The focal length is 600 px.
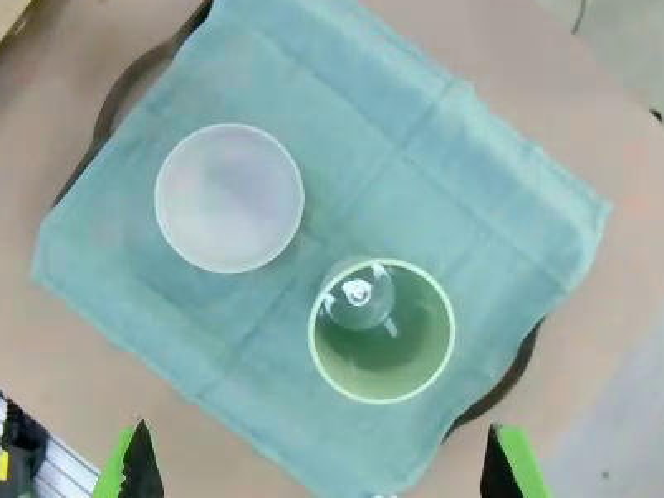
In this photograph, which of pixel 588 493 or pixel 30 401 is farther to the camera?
pixel 588 493

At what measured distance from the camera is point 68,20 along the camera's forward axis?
0.48m

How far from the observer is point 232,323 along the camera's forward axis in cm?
49.9

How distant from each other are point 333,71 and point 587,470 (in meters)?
1.44

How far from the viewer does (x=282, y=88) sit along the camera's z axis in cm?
49.2

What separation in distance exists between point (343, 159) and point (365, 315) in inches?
5.16

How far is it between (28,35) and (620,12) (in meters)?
1.46

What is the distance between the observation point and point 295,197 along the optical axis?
468 millimetres

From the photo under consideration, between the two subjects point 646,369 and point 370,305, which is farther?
point 646,369

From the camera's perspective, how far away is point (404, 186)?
0.50 m

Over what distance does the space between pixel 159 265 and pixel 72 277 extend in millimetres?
80

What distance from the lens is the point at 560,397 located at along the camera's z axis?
53.3 cm

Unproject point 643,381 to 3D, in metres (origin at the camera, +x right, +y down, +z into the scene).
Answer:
(0.863, 0.351, 1.474)

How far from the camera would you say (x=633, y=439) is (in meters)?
1.48

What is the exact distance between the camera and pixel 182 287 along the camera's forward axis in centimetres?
49.6

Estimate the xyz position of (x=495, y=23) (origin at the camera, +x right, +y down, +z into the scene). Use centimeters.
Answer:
(14.9, -20.6, 50.7)
